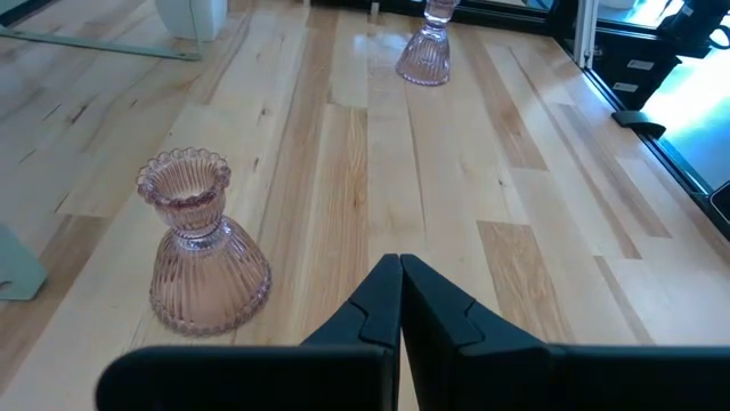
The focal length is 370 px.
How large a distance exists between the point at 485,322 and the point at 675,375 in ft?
0.105

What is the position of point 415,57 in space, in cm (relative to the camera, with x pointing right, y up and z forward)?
(5.8, 18.2, 44.3)

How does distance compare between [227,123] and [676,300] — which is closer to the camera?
[676,300]

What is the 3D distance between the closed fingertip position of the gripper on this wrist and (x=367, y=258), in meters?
0.153

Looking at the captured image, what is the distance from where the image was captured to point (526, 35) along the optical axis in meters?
0.620

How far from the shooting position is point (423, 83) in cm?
44.8

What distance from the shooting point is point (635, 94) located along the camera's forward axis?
689 millimetres

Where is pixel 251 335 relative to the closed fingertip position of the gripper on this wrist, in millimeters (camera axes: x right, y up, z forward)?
(-77, -54, 104)

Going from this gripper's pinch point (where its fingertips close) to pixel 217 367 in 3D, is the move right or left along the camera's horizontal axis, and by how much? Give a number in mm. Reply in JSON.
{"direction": "left", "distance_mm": 24}

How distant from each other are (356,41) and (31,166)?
15.37 inches

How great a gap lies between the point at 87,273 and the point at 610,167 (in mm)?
460

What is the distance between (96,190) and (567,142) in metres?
0.445

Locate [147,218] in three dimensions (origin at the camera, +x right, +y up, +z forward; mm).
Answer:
(-156, -7, 260)

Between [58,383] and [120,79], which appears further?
[120,79]

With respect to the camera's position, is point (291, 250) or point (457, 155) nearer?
point (291, 250)

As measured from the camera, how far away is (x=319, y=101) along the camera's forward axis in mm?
395

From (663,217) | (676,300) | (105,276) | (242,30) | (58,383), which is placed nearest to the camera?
(58,383)

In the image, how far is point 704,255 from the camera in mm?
308

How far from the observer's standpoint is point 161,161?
0.570 feet

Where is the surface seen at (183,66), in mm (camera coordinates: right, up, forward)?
(-205, 158, 408)

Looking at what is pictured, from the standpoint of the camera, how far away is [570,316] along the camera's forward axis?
0.250 meters

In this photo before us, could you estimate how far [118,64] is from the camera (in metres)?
0.394

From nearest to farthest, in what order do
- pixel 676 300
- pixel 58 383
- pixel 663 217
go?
pixel 58 383
pixel 676 300
pixel 663 217

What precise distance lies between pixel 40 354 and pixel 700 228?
0.497 meters

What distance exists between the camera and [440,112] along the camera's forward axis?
0.411m

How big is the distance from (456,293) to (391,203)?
0.738ft

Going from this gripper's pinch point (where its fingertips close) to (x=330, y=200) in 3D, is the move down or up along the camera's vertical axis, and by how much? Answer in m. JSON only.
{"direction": "up", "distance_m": 0.026}
